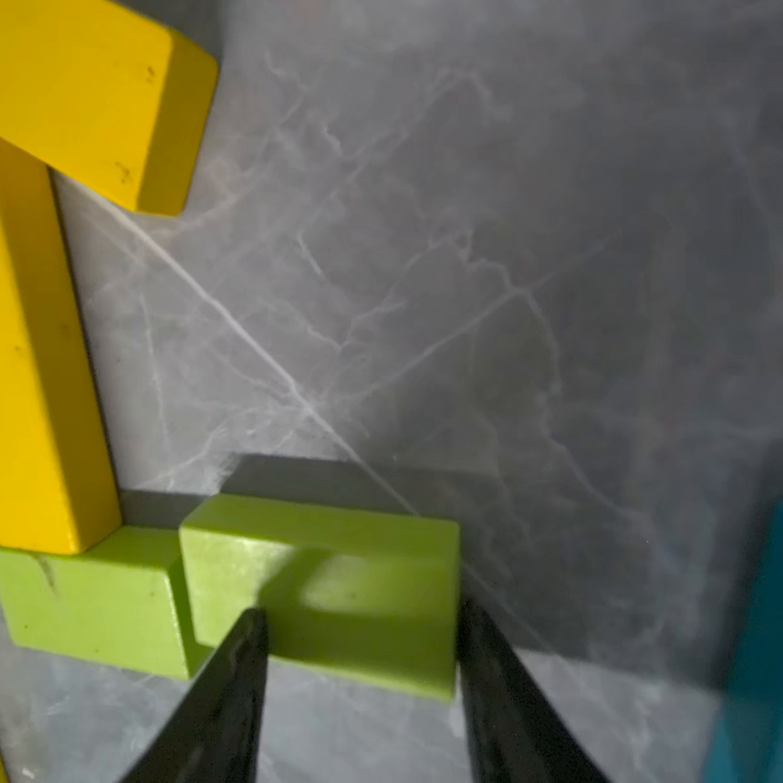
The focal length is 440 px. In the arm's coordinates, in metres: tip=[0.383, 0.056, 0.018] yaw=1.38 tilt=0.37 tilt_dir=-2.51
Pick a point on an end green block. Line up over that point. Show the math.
End green block: pixel (314, 563)
Spot straight below the gripper: (347, 633)
Error right in the image: about -0.006 m
Error up in the image: about 0.019 m
Image right, in the arm's axes = (cos(yaw), sin(yaw)) = (cos(1.38), sin(1.38)) = (0.190, 0.982)
Image up, in the arm's axes = (-sin(yaw), cos(yaw)) = (-0.982, 0.190)
Move = error right * image right + error up * image up = -0.006 * (0.190, 0.982) + 0.019 * (-0.982, 0.190) = (-0.020, -0.002) m
Target = tip + move = (0.383, 0.056) + (-0.020, -0.002) = (0.363, 0.054) m
Distance to move = sqrt((-0.020)^2 + (-0.002)^2) = 0.02010 m
Lined up to begin with (within 0.02 m)? 0.02010 >= 0.02, so no
